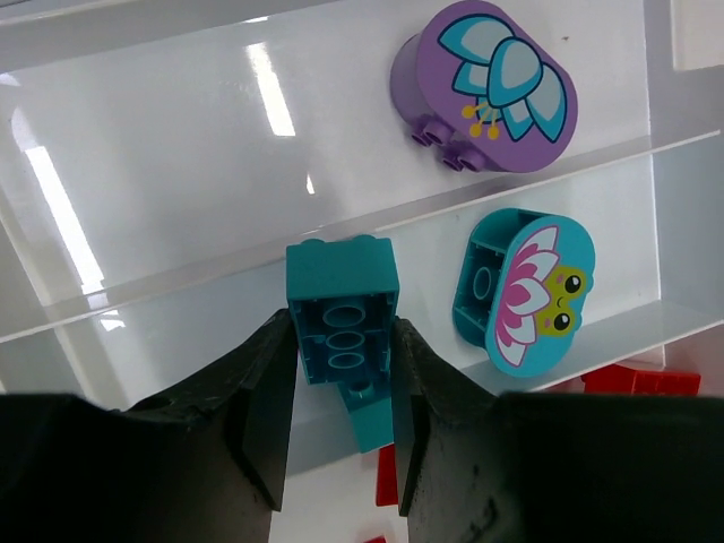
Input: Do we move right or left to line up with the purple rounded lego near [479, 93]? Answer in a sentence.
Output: With respect to the fingers, the purple rounded lego near [479, 93] is located on the right.
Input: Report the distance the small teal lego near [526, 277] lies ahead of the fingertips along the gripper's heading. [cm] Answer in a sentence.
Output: In the gripper's forward direction, the gap from the tips to the small teal lego near [526, 277] measures 2.1cm.
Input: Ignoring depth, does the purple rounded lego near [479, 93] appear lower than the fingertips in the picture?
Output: No.
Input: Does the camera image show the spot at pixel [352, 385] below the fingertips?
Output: Yes.
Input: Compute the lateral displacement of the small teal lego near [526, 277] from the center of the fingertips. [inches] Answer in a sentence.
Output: With respect to the gripper tips, the lateral displacement of the small teal lego near [526, 277] is 2.6in to the right.
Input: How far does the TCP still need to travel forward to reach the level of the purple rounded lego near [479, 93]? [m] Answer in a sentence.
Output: The purple rounded lego near [479, 93] lies ahead of the gripper tips, along the gripper axis, by 0.054m.
